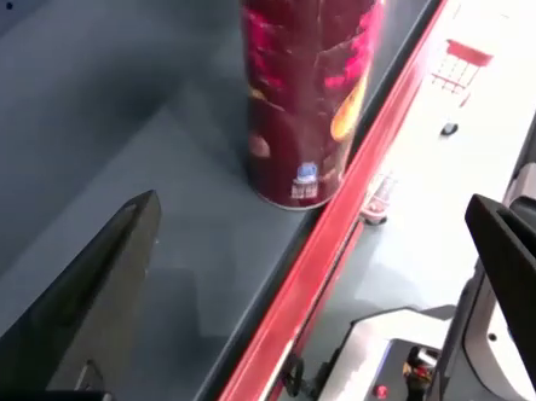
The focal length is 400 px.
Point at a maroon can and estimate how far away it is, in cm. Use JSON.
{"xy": [309, 36], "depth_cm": 15.5}
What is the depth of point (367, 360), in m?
0.93
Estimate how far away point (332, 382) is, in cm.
93.5
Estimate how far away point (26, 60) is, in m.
0.31
